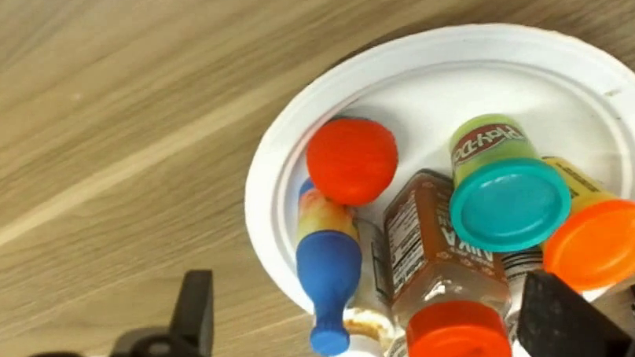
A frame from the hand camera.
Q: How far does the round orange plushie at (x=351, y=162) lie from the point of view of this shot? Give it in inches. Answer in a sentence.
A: Measured from the camera, the round orange plushie at (x=351, y=162) is 10.8 inches away.
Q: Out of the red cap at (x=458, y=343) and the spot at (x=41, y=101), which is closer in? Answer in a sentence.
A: In this photo, of the red cap at (x=458, y=343) and the spot at (x=41, y=101), the one closer to the camera is the red cap at (x=458, y=343).
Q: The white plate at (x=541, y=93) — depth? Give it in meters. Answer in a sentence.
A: The estimated depth of the white plate at (x=541, y=93) from the camera is 0.290 meters.
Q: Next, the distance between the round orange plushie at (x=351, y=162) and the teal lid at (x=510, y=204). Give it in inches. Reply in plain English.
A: Straight-line distance, the round orange plushie at (x=351, y=162) to the teal lid at (x=510, y=204): 2.8 inches.
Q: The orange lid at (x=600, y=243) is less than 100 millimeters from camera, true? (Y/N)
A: N
